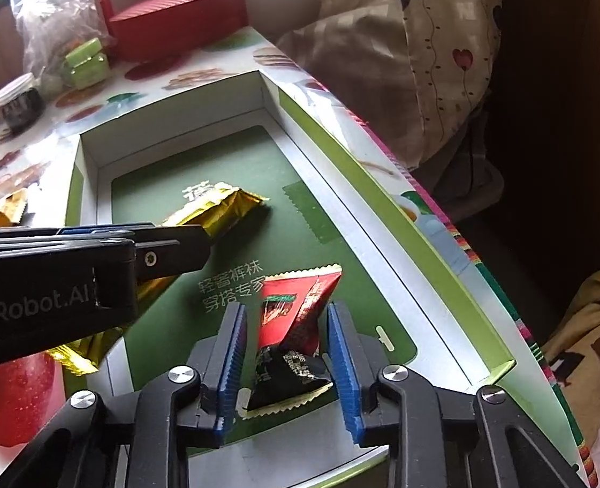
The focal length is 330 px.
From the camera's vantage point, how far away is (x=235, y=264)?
0.161 meters

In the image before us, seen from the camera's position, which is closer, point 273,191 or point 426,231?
point 426,231

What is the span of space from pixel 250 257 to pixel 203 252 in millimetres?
34

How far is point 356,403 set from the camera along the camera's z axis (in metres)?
0.073

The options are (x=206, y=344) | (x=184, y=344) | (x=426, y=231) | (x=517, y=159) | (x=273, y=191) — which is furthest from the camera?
(x=517, y=159)

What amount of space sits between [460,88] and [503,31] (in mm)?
307

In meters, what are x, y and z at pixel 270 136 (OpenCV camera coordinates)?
(-0.020, -0.075, 0.223)

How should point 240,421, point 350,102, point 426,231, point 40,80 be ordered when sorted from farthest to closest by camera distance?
point 350,102, point 40,80, point 426,231, point 240,421

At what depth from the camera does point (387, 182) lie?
19.2cm

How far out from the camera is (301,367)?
10.3cm

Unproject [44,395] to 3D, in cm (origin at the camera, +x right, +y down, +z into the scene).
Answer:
(-13.0, 8.1, 11.8)

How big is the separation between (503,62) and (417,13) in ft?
1.107

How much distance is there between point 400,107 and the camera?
20.47 inches

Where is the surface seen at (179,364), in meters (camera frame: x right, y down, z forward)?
(-0.052, 0.054, 0.131)

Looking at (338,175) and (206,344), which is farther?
(338,175)

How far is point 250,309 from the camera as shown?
0.477 feet

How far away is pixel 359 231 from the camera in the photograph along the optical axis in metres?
0.167

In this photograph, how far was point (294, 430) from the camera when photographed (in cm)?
11.3

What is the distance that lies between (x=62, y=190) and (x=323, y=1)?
0.636 metres

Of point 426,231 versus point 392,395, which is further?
point 426,231

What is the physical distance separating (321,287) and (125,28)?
0.461 metres

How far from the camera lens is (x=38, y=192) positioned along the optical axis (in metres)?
0.216

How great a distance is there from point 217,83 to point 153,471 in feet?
0.778
